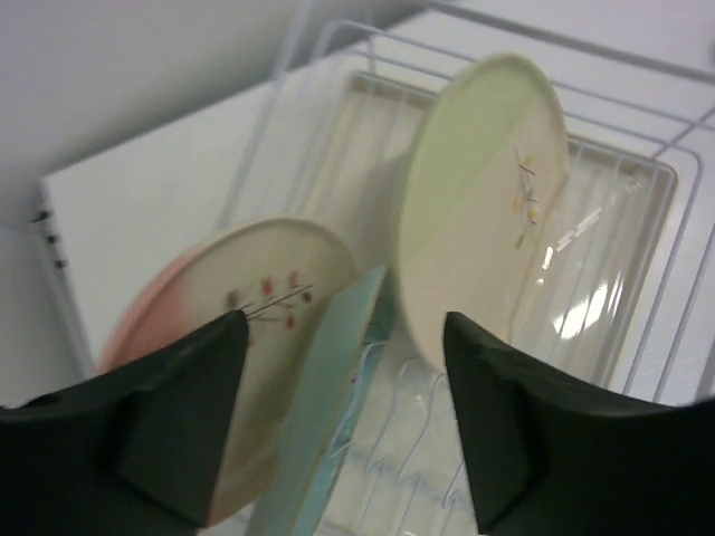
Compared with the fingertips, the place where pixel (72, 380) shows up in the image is lower.
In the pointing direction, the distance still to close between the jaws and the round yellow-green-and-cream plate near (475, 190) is 0.129 m.
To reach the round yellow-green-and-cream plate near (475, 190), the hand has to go right.
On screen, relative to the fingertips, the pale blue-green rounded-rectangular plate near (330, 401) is lower.
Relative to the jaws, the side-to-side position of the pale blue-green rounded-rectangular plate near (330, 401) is 0.009 m to the left.
